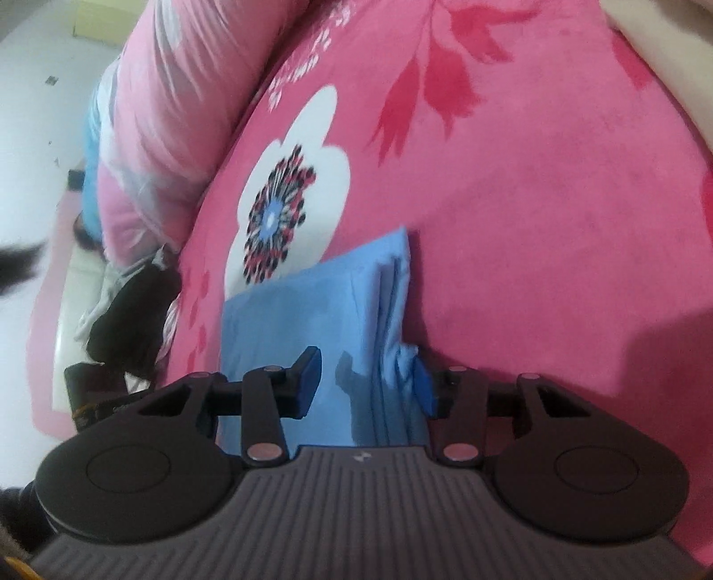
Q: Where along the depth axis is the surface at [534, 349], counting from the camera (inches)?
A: 4.2 inches
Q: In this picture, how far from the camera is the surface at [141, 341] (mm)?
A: 612 millimeters
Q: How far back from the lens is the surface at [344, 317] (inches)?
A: 6.3 inches
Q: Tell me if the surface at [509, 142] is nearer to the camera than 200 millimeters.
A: yes
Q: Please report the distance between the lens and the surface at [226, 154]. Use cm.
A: 51.4 centimeters
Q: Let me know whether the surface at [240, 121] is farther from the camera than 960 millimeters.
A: no
